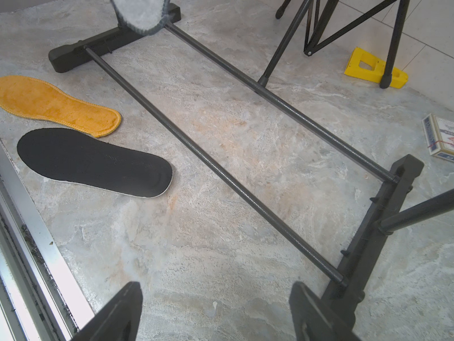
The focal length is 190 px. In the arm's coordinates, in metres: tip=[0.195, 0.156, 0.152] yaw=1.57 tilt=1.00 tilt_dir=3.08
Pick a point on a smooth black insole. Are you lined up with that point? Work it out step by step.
Smooth black insole: at (90, 161)
Going straight down, the gripper lands at: (203, 296)
Offset right in the image ≈ -0.172 m
Offset up in the image ≈ 0.159 m
Image right, in the arm's axes = (cos(yaw), sin(yaw)) = (cos(1.57), sin(1.57)) = (0.001, 1.000)
Image up, in the arm's axes = (-sin(yaw), cos(yaw)) = (-1.000, 0.001)
Move = offset right × image right + offset up × image up = -0.172 × (0.001, 1.000) + 0.159 × (-1.000, 0.001) = (-0.159, -0.172) m
New position = tip + move = (0.195, 0.156) + (-0.159, -0.172) = (0.036, -0.016) m
Distance to move = √((-0.159)² + (-0.172)²) = 0.234 m
Lined up (within 0.02 m)? 0.234 ≥ 0.02, so no
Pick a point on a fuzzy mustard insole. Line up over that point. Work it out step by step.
Fuzzy mustard insole: at (52, 104)
Going straight down, the gripper lands at: (203, 296)
Offset right in the image ≈ -0.267 m
Offset up in the image ≈ 0.263 m
Image right, in the arm's axes = (cos(yaw), sin(yaw)) = (cos(1.57), sin(1.57)) = (0.001, 1.000)
Image up, in the arm's axes = (-sin(yaw), cos(yaw)) = (-1.000, 0.001)
Move = offset right × image right + offset up × image up = -0.267 × (0.001, 1.000) + 0.263 × (-1.000, 0.001) = (-0.263, -0.267) m
New position = tip + move = (0.195, 0.156) + (-0.263, -0.267) = (-0.068, -0.111) m
Distance to move = √((-0.263)² + (-0.267)²) = 0.375 m
Lined up before the move (within 0.02 m)? 0.375 ≥ 0.02, so no
